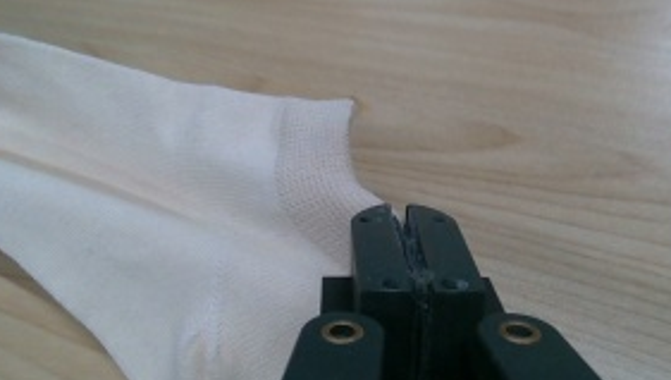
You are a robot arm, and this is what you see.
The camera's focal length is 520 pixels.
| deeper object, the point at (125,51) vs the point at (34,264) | the point at (125,51) |
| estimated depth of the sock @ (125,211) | 165 mm |
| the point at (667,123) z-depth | 142 mm |
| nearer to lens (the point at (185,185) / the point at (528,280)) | the point at (528,280) |
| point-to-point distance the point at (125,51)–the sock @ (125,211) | 94 mm |
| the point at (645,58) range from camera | 158 mm |
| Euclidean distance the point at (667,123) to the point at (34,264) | 192 mm |
